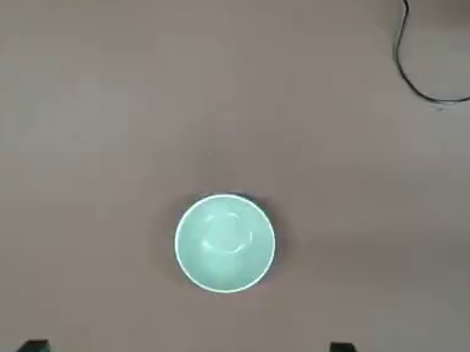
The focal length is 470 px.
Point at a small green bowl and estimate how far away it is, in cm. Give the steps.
Location: (224, 235)
Edge pixels: (174, 243), (274, 243)
Span in the image = 274 - 174 = 100 px
Real span ≈ 12.4 cm
Distance = focal length * real span / span in the image = 470 * 12.4 / 100 = 58.3 cm
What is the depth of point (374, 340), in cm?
62.8
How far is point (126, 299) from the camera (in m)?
0.639
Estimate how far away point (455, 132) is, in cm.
59.5
